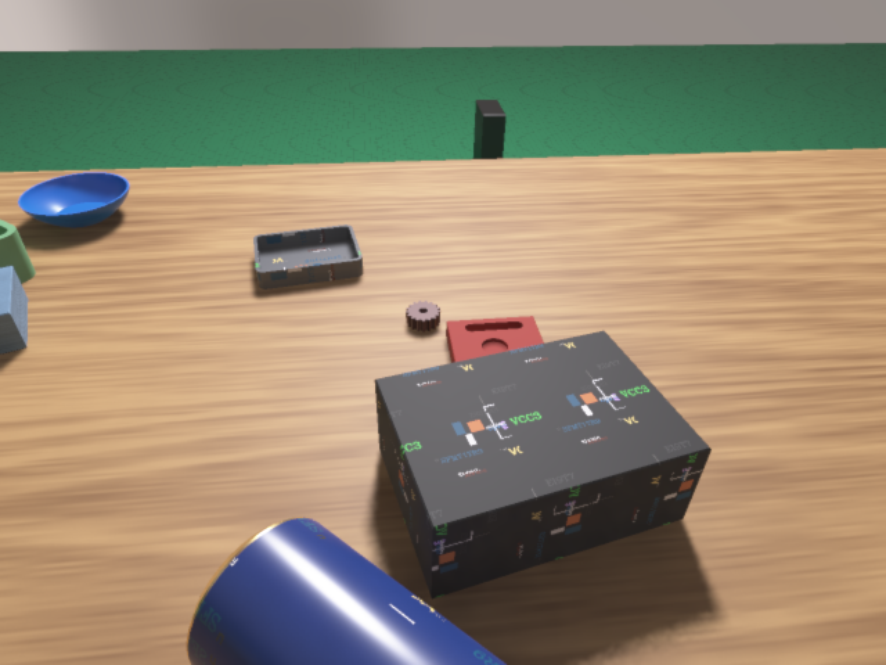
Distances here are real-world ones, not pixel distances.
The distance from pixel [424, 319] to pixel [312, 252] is 138 mm.
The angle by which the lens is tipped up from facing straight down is 53 deg.
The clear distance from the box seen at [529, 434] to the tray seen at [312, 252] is 179 mm.
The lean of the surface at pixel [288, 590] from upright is 84 deg.
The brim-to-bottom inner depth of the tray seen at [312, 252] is 13 mm.
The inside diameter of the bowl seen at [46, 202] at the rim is 84 mm.
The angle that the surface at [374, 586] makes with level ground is 34 deg.
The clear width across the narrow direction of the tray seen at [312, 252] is 54 mm.
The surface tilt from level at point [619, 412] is 0 deg.
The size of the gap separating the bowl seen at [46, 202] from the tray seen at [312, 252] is 137 mm.
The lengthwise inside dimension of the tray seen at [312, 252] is 75 mm.
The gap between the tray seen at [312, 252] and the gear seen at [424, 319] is 66 mm.
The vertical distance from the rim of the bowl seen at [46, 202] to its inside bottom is 21 mm.
